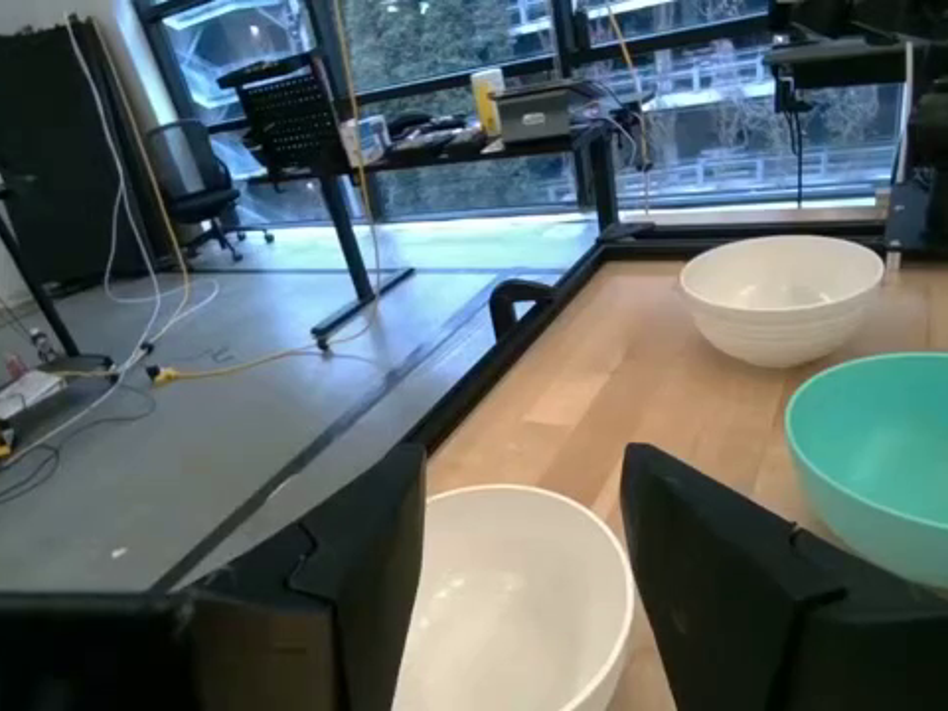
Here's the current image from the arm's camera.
To get to the white bowl at (524, 613) in this view, which way must the light teal bowl at (945, 437) slide, left or right? Return JSON.
Answer:
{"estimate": "left"}
Which way does the white bowl at (524, 613) have to go in the picture to reach the light teal bowl at (945, 437)? Up or down? Return JSON.
Answer:
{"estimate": "up"}
